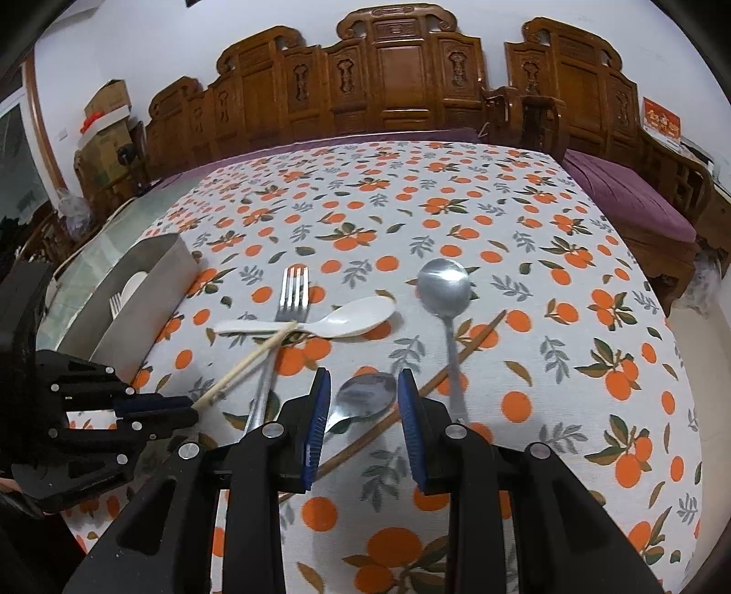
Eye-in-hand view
Q: closer to camera: the surface at x=207, y=192 or the surface at x=276, y=330?
[A] the surface at x=276, y=330
[B] the surface at x=207, y=192
A: [A]
Q: which is deeper the surface at x=255, y=282 or the surface at x=593, y=336
[A] the surface at x=255, y=282
[B] the surface at x=593, y=336
A: [A]
Q: Give me the depth of the surface at x=215, y=224.
[A] 692mm
[B] 205mm
[C] 376mm
A: [C]
